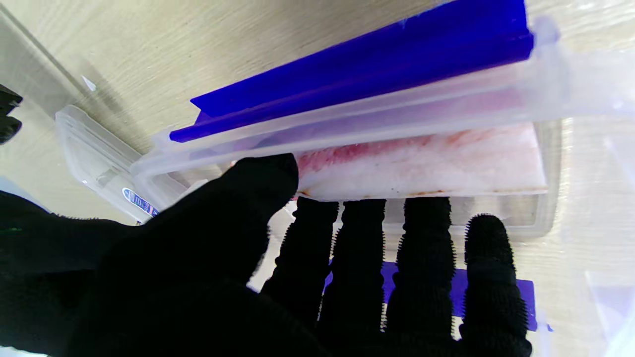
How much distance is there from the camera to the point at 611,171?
0.119 meters

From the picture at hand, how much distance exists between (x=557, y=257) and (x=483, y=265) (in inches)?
3.91

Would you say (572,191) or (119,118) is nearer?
(572,191)

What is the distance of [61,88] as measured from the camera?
22.8 cm

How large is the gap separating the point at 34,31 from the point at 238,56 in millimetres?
179

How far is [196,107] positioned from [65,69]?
12.4cm

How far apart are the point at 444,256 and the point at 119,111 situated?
258 millimetres

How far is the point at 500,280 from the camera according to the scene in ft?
0.330

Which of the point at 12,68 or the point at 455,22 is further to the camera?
the point at 12,68

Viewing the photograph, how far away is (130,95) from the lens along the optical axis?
0.201 m

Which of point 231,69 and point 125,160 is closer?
point 231,69

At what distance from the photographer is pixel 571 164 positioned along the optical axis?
12.3 cm

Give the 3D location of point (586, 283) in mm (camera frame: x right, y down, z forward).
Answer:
(167, 67, 170)

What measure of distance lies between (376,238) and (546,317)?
0.198 meters

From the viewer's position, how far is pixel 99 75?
0.650ft

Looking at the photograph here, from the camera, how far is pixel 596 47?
0.299ft

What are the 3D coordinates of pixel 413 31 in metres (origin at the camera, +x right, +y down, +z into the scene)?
(0.033, -0.055, 0.100)

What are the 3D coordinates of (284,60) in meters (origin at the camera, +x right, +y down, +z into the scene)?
(-0.021, -0.060, 0.137)

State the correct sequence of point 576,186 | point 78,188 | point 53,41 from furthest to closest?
point 78,188 → point 53,41 → point 576,186

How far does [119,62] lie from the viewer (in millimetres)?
181

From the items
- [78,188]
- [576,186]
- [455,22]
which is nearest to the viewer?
[455,22]

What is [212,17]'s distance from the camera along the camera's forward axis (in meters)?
0.136

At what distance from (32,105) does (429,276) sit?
392 millimetres
